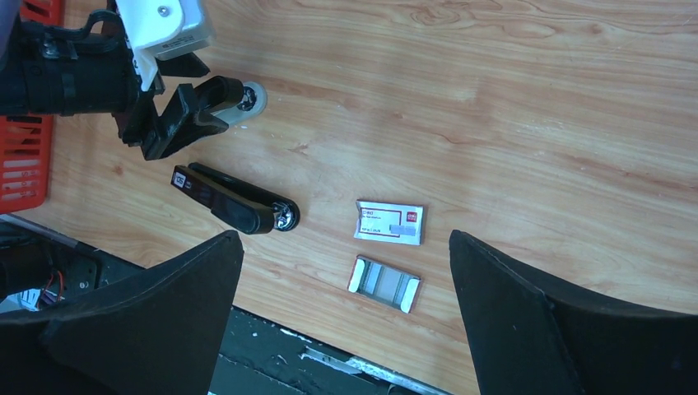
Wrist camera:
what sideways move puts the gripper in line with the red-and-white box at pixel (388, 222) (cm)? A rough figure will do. 5 cm right.
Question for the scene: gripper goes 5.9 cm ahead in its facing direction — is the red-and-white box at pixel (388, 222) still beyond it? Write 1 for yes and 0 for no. 1
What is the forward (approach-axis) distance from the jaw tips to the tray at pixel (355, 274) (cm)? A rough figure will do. The tray at pixel (355, 274) is 9 cm ahead.
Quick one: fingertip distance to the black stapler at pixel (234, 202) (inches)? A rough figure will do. roughly 9 in
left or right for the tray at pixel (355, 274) For the tray at pixel (355, 274), it's right.
